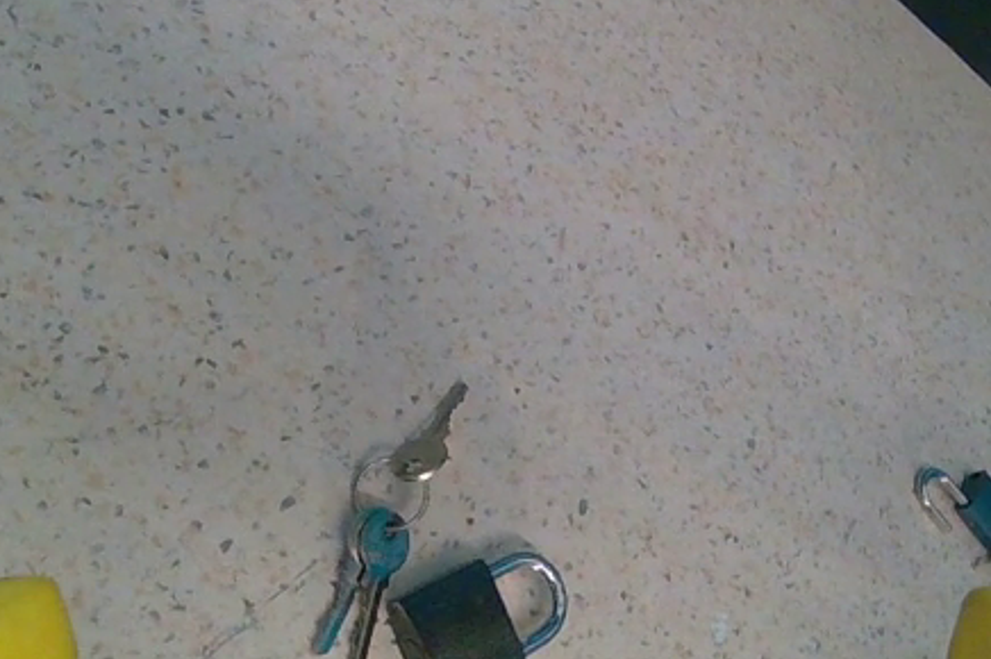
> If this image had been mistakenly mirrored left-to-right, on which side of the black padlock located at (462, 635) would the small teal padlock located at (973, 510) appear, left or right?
left
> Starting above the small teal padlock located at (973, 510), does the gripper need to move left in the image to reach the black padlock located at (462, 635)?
yes
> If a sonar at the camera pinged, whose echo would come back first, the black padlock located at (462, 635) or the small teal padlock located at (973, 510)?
the black padlock
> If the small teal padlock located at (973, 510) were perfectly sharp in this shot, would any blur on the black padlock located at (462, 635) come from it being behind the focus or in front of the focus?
in front of the focus
